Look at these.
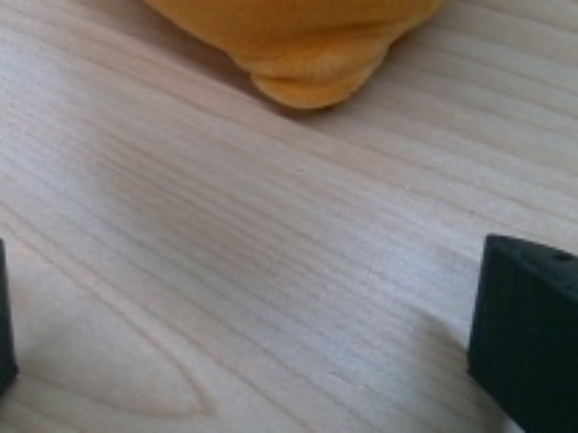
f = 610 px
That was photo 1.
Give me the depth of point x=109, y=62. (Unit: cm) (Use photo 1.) ~14 cm
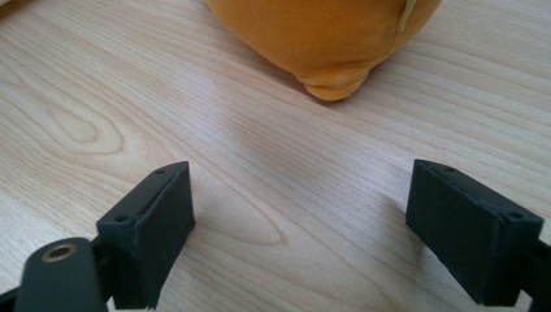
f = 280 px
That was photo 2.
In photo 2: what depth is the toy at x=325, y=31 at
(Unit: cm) ~10 cm
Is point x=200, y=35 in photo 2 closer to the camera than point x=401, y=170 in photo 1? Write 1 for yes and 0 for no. 0
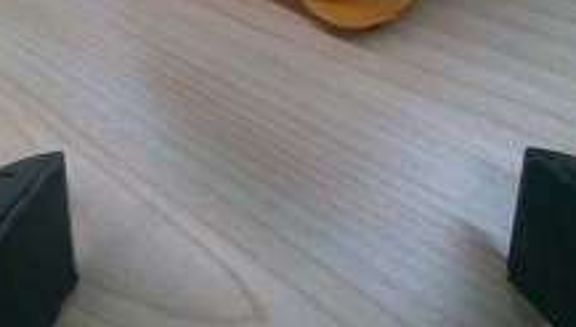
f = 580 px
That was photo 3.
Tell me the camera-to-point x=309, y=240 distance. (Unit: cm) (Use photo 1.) ~12 cm
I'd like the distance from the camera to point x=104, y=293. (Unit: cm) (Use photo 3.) ~10 cm
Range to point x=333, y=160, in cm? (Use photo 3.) ~12 cm
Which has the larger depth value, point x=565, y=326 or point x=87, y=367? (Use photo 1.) Point x=87, y=367
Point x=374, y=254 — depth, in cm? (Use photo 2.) ~10 cm
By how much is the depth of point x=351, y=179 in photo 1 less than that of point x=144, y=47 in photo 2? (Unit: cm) 2 cm
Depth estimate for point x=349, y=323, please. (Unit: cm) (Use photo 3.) ~10 cm
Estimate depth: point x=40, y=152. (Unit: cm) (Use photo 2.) ~12 cm
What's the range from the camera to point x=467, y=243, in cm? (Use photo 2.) ~7 cm
